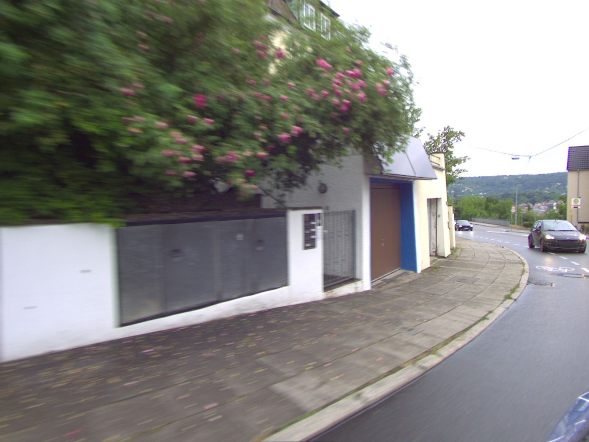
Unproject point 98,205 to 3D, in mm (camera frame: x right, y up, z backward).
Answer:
(-2059, 156, -3854)

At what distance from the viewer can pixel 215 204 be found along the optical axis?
208 inches

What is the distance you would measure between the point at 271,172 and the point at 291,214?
127 centimetres

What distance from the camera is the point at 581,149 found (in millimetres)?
41968

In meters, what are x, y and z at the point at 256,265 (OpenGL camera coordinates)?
(-0.55, -0.62, -5.35)

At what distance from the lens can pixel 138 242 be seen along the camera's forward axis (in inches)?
165

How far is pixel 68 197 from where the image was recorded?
3700mm

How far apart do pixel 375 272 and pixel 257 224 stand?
407 centimetres

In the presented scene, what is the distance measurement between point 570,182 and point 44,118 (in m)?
51.5

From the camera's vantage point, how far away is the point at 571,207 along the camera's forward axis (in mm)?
41545

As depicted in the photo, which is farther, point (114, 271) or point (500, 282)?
point (500, 282)

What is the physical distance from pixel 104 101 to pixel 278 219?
2.89m

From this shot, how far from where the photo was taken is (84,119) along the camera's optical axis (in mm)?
3286

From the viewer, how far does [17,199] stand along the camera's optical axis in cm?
343

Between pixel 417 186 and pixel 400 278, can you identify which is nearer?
pixel 400 278

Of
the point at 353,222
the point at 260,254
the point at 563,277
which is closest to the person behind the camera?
the point at 260,254

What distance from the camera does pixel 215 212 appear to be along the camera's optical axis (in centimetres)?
485

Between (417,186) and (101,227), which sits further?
(417,186)

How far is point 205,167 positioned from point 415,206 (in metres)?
6.36

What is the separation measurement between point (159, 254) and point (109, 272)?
22.4 inches

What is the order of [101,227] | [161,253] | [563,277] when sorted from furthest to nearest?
[563,277] → [161,253] → [101,227]

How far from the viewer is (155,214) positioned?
4.30 m

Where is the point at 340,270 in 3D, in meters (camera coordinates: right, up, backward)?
(0.98, -1.00, -7.68)
